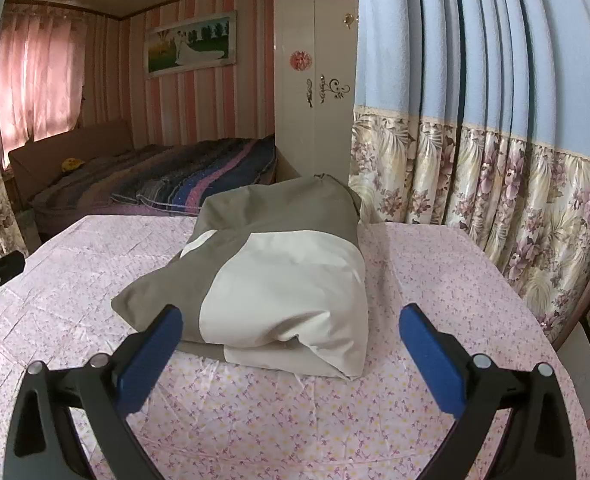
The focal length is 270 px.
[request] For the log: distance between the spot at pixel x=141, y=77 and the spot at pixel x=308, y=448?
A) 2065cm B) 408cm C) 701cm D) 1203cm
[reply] B
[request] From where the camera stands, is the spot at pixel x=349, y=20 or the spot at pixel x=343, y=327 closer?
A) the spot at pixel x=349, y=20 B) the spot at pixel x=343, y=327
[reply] B
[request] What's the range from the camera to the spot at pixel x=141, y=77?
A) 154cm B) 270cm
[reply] B
